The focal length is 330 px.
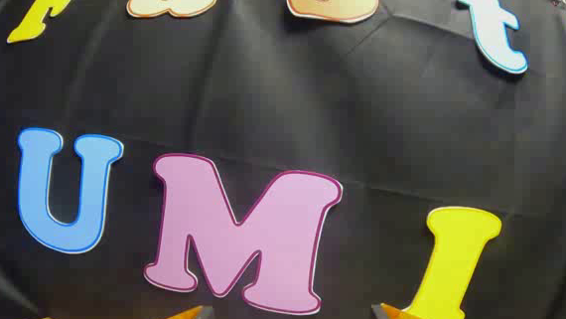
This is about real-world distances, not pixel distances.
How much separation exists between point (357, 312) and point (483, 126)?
0.453 meters

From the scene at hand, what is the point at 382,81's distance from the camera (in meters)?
0.538

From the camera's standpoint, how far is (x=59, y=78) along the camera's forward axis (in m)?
0.545

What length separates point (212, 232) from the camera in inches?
20.93

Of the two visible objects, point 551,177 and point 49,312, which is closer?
point 551,177

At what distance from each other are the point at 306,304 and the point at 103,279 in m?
0.431

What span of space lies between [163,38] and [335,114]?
1.256ft

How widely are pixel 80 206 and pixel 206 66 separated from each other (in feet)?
1.314

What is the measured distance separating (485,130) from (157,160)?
60.8cm

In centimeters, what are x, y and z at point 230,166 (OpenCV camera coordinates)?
(-8.9, 1.3, 53.9)

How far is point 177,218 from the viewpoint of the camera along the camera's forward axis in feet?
1.764

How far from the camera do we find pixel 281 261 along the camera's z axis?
51.8 centimetres

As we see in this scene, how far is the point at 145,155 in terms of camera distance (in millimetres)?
550

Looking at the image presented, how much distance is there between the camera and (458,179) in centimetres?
50.1

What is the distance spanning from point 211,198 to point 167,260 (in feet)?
0.538

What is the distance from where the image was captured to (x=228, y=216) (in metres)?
0.531

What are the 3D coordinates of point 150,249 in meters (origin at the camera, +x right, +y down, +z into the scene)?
(-0.252, 0.190, 0.544)

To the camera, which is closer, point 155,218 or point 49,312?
point 155,218

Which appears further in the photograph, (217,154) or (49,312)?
(49,312)

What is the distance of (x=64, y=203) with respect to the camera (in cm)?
54.7

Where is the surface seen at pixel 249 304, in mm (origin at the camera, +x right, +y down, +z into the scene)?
(-62, 297, 523)
